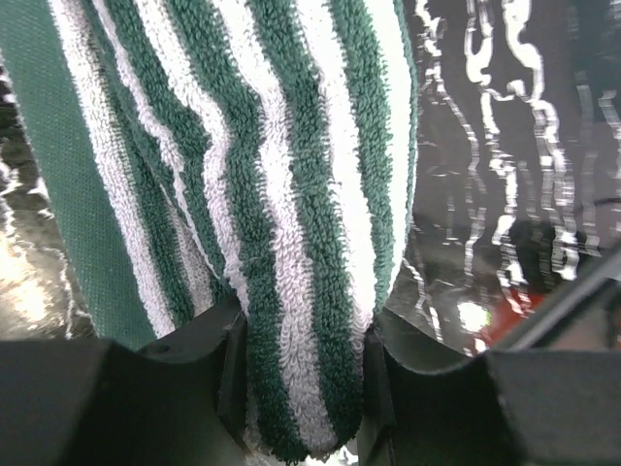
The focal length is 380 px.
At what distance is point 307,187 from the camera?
0.085 meters

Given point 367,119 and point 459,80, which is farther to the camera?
point 459,80

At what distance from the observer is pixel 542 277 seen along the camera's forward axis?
0.279 meters

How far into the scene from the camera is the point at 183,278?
0.385 feet

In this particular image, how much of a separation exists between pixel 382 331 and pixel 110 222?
0.088 metres

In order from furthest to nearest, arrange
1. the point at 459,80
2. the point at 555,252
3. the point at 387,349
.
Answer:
1. the point at 555,252
2. the point at 459,80
3. the point at 387,349

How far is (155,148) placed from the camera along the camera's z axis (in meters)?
0.098

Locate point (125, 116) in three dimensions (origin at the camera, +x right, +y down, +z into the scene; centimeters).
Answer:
(-5.2, -3.4, 10.6)

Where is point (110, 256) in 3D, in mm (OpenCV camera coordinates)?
(-65, 6, 120)

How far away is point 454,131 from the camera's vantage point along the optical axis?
0.701 feet

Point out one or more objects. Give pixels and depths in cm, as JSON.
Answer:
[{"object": "cloth", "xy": [291, 243], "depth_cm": 8.6}]

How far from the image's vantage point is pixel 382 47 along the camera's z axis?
84mm

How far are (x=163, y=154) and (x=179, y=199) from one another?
0.013 metres

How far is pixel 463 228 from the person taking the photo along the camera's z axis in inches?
9.01

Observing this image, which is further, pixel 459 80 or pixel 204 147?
pixel 459 80

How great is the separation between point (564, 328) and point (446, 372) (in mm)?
336

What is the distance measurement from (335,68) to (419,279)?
0.522 ft

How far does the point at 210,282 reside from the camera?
0.116m
